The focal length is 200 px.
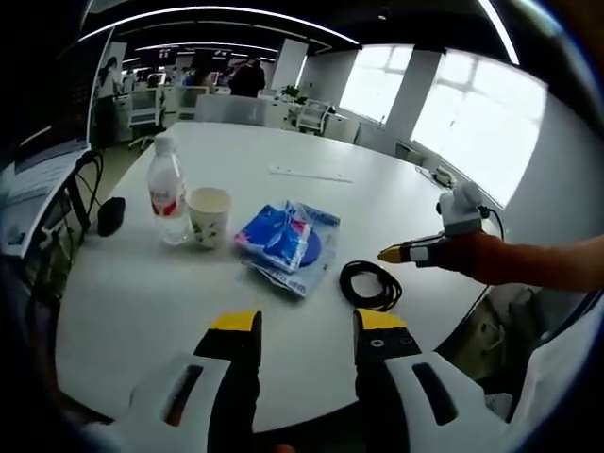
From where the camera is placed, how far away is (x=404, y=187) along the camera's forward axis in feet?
2.82

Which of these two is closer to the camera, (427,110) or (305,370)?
(305,370)

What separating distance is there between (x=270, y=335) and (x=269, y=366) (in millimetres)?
42

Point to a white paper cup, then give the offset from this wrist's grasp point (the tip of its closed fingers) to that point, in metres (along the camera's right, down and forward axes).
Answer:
(209, 217), offset (-0.132, -0.060, 0.123)

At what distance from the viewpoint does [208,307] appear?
0.22 meters

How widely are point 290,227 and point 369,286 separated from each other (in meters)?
0.17

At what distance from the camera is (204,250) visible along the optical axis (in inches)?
11.25

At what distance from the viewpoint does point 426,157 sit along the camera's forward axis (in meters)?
2.33

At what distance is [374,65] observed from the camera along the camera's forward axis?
2.99 meters

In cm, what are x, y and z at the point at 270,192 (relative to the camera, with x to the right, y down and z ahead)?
(-9.1, -7.7, 47.4)

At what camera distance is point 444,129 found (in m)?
2.02

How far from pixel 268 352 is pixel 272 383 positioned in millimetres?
41

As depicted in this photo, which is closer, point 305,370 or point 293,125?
point 305,370

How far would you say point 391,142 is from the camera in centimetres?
162.1

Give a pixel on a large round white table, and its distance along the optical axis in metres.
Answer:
(396, 203), 0.666 metres

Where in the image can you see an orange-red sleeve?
(543, 267)

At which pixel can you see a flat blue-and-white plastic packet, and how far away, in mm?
[286, 243], 325 mm

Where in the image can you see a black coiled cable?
(369,284)

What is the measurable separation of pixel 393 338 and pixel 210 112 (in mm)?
1224

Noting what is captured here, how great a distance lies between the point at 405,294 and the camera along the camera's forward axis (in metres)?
0.33

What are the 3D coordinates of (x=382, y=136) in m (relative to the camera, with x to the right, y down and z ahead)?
(0.671, -0.795, 1.582)

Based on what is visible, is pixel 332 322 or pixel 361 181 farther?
pixel 361 181
